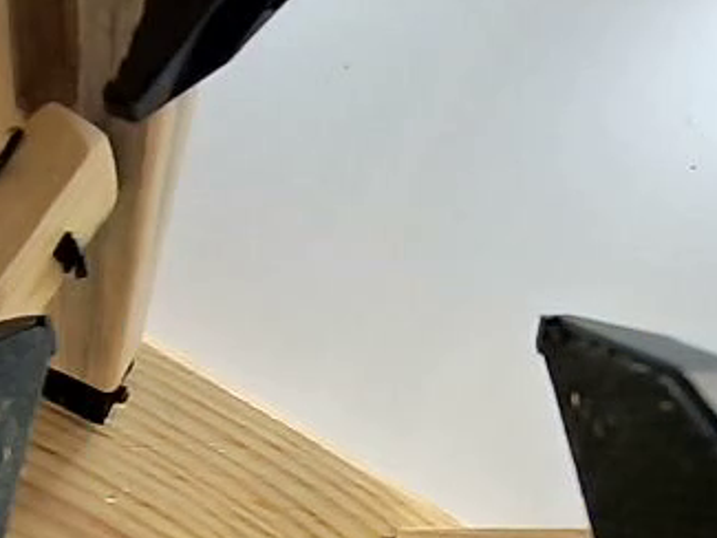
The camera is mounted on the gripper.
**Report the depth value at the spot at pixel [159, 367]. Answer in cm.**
about 19.4 cm

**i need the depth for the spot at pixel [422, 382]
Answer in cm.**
about 23.3 cm

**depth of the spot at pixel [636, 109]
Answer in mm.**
about 311 mm

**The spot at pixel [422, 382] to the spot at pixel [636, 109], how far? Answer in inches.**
about 6.7 in

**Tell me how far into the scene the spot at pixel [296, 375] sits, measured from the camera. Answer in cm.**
about 21.7 cm

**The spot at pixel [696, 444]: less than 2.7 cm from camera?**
no

